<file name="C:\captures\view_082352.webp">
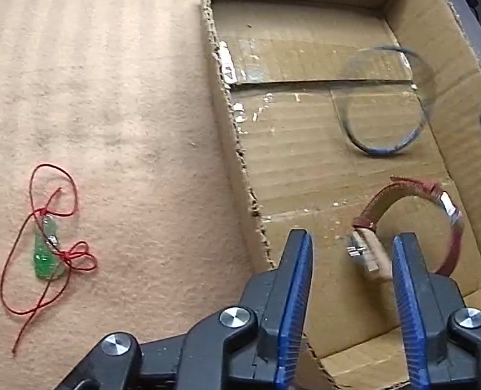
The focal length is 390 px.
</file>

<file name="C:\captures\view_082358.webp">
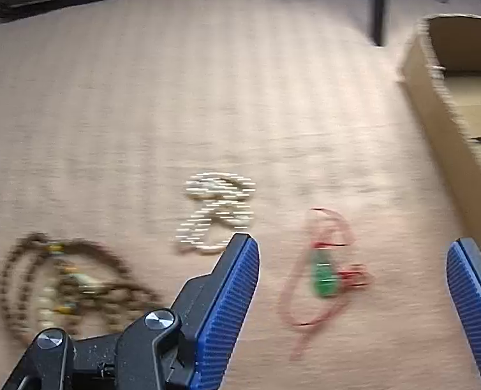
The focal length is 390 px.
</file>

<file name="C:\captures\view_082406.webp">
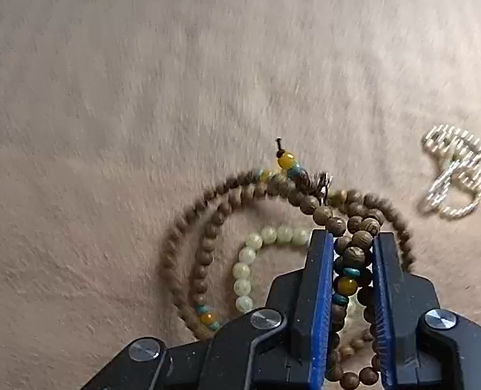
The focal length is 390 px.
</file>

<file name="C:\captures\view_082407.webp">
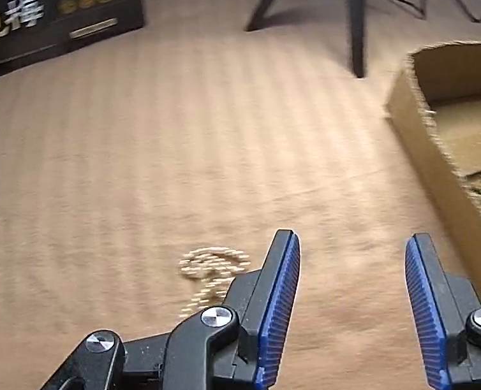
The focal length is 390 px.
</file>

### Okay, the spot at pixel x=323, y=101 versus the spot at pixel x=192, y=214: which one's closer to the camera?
the spot at pixel x=192, y=214

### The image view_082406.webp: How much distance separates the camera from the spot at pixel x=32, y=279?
0.17 m

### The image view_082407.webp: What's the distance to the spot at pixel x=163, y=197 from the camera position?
0.28 m

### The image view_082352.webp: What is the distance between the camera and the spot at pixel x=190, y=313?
0.19 m

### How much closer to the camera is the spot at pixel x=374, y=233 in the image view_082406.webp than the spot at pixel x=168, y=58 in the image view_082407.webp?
0.23 m

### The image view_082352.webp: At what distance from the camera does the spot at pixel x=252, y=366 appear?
0.07 m

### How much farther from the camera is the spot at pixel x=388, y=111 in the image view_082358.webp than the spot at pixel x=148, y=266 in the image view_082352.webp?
0.10 m

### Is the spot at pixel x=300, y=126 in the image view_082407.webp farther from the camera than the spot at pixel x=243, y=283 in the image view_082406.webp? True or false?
true

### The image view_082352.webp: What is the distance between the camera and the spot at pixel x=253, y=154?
0.22 m

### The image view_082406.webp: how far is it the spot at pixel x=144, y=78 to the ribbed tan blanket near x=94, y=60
0.03 m

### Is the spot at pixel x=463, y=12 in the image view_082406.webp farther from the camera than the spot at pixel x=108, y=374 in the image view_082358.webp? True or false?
true

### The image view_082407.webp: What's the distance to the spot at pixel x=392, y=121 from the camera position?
0.30 m

